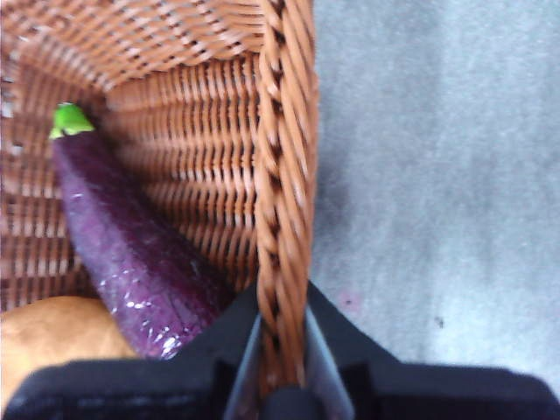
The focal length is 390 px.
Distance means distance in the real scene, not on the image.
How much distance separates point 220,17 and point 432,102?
0.315ft

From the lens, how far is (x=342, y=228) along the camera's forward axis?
7.05 inches

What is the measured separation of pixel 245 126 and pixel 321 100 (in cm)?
3.8

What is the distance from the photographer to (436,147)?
0.535ft

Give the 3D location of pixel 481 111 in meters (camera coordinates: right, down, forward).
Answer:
(0.077, -0.038, 0.156)

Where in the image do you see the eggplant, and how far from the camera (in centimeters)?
[131,255], 15.9 centimeters

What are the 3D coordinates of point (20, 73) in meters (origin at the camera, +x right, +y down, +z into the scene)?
(-0.135, -0.068, 0.200)

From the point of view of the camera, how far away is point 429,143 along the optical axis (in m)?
0.164

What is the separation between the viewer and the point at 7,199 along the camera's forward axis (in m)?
0.195

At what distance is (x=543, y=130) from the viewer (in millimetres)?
147

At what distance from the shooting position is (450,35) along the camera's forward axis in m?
0.161

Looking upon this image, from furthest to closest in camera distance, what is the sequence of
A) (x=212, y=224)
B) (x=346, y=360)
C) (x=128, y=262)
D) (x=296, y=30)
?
(x=212, y=224), (x=128, y=262), (x=296, y=30), (x=346, y=360)

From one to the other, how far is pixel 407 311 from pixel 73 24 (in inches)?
7.98

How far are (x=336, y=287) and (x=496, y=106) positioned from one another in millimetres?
99

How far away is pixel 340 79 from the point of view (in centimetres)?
18.0

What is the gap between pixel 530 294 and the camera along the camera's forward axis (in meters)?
0.149

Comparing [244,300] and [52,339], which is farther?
[52,339]
